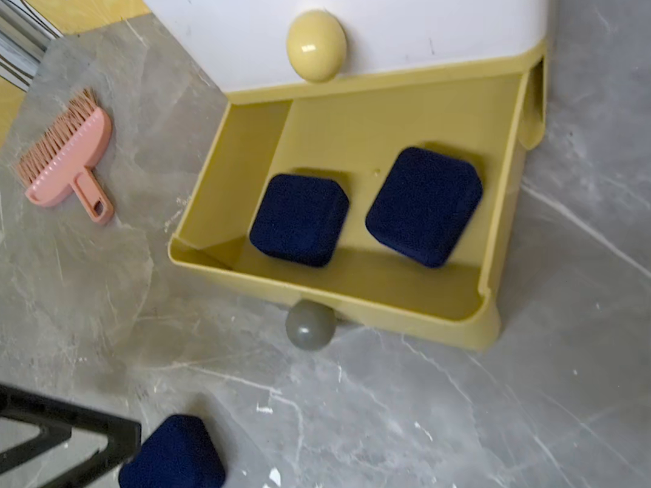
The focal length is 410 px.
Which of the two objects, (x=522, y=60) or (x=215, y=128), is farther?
(x=215, y=128)

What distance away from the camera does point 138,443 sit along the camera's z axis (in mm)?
210

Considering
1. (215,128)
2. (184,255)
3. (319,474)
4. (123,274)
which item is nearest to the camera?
(319,474)

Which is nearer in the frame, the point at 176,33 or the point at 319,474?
the point at 319,474

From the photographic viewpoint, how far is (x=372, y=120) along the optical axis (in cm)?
31.4

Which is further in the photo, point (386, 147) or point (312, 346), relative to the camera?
point (386, 147)

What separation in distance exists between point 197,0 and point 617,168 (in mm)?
241

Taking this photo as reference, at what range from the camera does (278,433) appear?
0.253m

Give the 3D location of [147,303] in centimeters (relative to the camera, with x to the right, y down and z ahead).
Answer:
(-14.6, 4.8, 35.1)

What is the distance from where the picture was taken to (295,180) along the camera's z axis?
0.968ft

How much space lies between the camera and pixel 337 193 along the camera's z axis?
11.11 inches

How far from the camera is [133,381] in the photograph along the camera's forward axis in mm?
323

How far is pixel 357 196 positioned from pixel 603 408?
0.190 metres

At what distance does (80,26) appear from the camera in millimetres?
641

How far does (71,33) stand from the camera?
2.165ft

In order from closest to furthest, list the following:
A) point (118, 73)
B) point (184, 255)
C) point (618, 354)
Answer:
point (618, 354), point (184, 255), point (118, 73)

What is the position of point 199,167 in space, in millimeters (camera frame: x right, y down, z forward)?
(-112, -64, 392)

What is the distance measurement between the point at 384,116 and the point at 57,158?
385 millimetres

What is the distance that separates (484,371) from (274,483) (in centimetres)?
14.0

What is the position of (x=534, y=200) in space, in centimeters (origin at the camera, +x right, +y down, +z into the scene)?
(12.6, -2.4, 24.0)

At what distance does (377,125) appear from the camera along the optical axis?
311mm

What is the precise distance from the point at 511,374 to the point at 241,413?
0.172 meters

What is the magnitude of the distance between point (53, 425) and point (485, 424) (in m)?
0.207
